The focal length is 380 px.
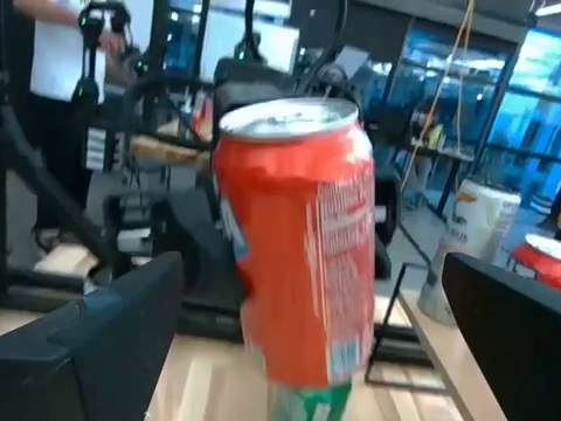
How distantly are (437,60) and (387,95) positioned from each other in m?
0.67

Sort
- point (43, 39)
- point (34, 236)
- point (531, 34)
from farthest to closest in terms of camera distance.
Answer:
point (531, 34)
point (34, 236)
point (43, 39)

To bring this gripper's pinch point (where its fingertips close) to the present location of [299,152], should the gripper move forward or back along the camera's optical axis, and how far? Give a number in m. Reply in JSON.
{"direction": "forward", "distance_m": 0.029}

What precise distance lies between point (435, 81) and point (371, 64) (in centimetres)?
73.9

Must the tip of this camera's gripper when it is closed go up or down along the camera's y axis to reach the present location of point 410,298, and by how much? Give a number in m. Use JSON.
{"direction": "down", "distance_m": 0.086}

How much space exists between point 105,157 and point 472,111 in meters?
4.02

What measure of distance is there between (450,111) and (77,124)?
390.1 cm

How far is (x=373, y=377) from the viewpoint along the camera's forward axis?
519mm

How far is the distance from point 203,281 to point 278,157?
0.252ft

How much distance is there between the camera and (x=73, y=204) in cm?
47.5

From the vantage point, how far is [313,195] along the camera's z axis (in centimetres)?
13.7

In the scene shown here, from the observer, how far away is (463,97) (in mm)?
4193

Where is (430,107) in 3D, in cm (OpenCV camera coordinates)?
(168.9, -116.2, 420.7)

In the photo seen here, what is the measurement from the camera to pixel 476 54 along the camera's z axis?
13.423 ft

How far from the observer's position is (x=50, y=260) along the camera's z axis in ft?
2.03

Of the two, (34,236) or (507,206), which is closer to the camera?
(507,206)

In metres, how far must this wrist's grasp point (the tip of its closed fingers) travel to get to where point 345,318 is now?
0.06

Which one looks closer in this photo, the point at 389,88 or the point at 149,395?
the point at 149,395

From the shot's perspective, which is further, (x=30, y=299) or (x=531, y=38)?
(x=531, y=38)

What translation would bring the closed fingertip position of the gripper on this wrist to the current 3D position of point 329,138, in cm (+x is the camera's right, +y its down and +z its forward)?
(0.5, -4.4, 3.1)

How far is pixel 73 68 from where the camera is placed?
1659mm

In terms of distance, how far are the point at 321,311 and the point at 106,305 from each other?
0.319 feet

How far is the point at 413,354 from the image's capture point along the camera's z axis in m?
0.56

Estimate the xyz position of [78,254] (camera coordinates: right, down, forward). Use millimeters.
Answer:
(-343, 74, 652)

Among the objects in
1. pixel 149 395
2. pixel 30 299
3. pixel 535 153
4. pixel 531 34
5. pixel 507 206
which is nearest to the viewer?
pixel 149 395

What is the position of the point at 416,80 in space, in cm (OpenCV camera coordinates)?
(151.6, -145.0, 416.4)

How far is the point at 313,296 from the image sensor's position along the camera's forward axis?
151 mm
